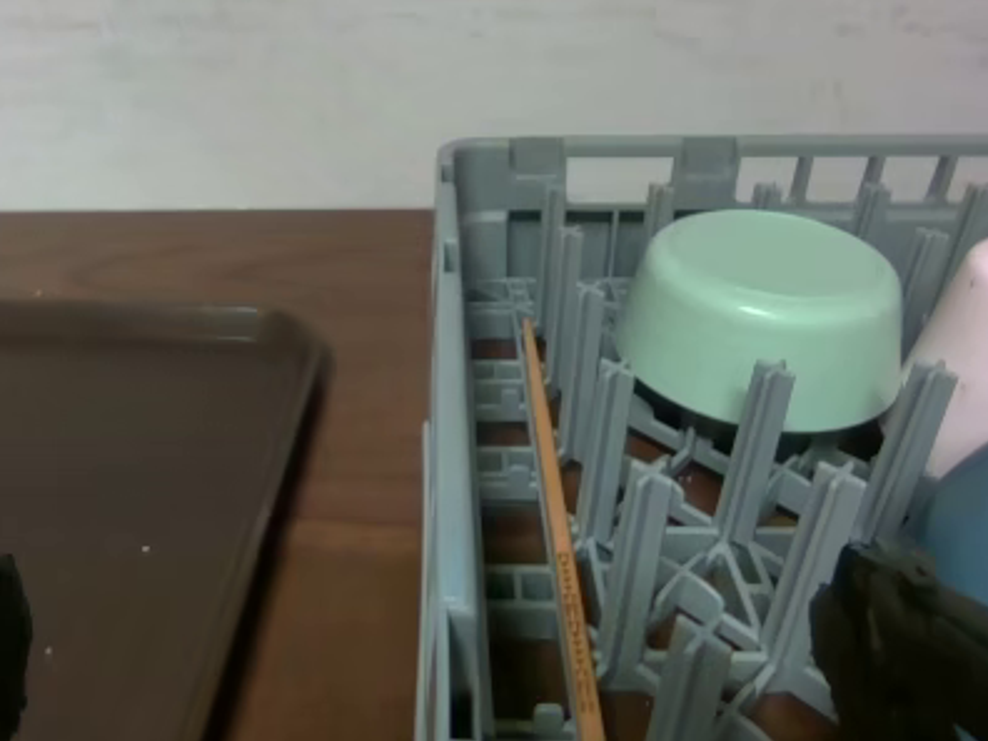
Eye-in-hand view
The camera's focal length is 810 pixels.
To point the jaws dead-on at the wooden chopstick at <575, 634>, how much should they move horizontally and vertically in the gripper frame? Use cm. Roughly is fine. Go 5 cm to the right and 13 cm down.
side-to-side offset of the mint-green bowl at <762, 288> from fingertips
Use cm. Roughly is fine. That's 13 cm to the right.
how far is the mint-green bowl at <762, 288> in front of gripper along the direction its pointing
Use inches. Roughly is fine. 8 in forward.
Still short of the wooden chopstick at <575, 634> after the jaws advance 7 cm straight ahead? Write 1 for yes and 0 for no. 1
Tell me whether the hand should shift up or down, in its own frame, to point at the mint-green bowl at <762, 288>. For pointing at the mint-green bowl at <762, 288>, the required vertical shift in the tool frame is down.
